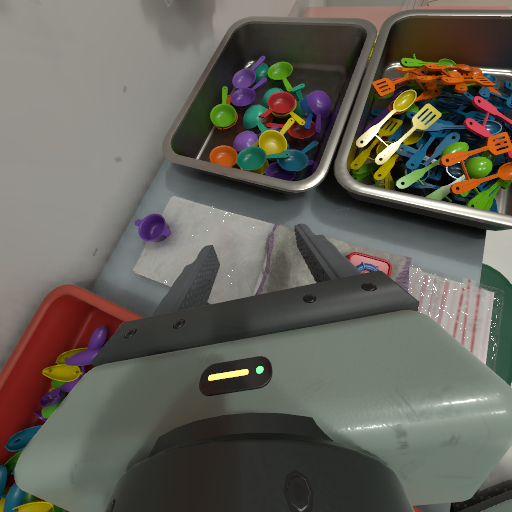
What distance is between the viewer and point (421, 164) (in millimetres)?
209

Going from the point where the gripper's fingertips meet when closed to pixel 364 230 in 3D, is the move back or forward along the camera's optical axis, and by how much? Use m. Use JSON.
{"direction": "forward", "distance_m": 0.047}

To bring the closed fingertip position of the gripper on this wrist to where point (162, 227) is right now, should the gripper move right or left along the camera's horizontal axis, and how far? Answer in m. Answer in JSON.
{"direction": "left", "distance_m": 0.134}

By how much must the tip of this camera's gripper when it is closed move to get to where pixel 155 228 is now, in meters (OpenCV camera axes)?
(-0.145, -0.030, 0.085)

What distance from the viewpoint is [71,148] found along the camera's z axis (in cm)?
20.7

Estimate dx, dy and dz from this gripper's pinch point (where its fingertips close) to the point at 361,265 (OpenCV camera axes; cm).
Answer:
(10.6, 1.9, 0.1)

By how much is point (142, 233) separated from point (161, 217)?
3.4 cm

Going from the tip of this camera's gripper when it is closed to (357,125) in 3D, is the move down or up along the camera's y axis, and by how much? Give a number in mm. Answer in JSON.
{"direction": "up", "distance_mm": 141}

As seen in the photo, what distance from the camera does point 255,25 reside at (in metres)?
0.302

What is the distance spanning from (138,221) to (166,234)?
0.051m

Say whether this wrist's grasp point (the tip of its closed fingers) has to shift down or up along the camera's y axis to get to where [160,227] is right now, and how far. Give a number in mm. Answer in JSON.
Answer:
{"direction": "up", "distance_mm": 31}

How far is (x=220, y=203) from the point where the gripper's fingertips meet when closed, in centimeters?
12.4

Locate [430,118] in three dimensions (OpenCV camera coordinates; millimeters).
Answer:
(212, -167, 227)

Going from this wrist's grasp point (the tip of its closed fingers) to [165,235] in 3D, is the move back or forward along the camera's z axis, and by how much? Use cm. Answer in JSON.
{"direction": "forward", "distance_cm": 5.9}

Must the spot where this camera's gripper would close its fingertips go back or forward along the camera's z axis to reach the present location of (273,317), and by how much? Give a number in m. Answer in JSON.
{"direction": "back", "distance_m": 0.122}

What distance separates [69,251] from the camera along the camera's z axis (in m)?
0.235

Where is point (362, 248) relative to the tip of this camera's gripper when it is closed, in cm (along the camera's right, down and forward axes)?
(11.9, 0.1, 2.3)

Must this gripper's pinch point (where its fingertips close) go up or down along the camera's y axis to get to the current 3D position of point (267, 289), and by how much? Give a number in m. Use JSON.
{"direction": "down", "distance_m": 0.047}

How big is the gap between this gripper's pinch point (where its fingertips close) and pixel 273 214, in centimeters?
8.9

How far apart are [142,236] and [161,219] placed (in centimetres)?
3.4
